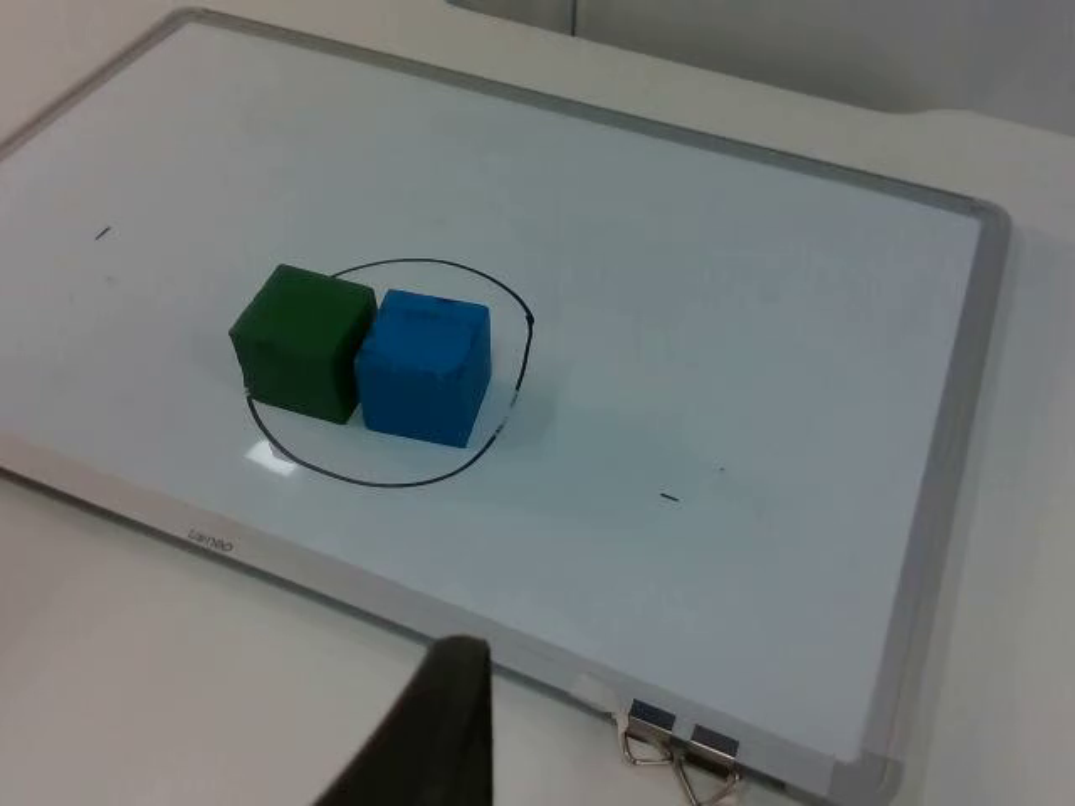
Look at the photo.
Question: nearer the camera? the black drawn circle located at (393, 261) or the blue cube located at (424, 365)
Answer: the blue cube

Question: Could you tell me the width of the green cube located at (296, 336)? Answer in centimeters. A rough figure will do.
Answer: about 6 cm

Question: Give the depth of the whiteboard located at (689, 524) relative to the camera. Answer in centimeters. A rough figure will do.
Answer: about 46 cm

